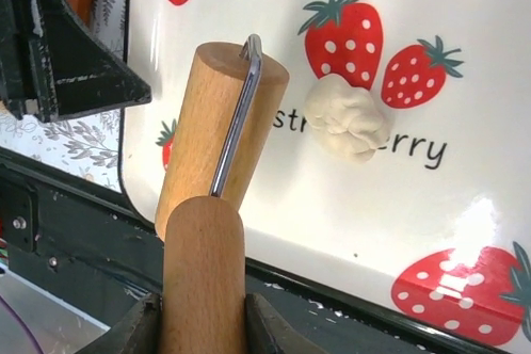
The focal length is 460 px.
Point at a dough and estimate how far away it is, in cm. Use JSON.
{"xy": [349, 124], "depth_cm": 25.7}
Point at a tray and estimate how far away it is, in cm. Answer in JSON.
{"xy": [481, 230], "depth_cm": 26.1}
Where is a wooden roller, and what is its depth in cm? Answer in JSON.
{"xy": [218, 75], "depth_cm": 17.3}
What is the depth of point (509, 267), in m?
0.26
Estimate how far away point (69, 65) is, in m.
0.29
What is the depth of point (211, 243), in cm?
14.6
